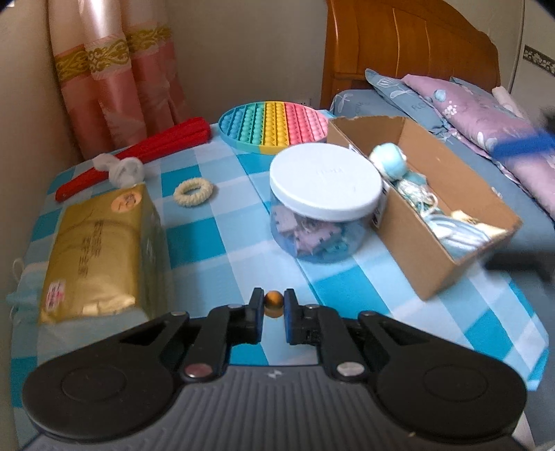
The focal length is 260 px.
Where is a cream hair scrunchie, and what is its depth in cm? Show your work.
Pixel: (193, 193)
Endpoints: (173, 197), (214, 187)
Apparent size = sqrt((214 - 173)**2 + (197 - 187)**2) = 42 px
True size ~ 4.9 cm
Distance from the camera = focal length * true size / apparent size = 260 * 4.9 / 42 = 30.3 cm
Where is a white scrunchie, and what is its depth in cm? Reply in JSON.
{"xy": [126, 169], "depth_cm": 28.9}
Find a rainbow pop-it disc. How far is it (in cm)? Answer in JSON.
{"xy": [274, 127], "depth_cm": 40.7}
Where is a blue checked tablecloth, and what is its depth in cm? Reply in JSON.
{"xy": [225, 243], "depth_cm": 25.1}
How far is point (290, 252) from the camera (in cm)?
24.0
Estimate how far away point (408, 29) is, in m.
0.851
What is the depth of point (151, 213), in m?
0.227
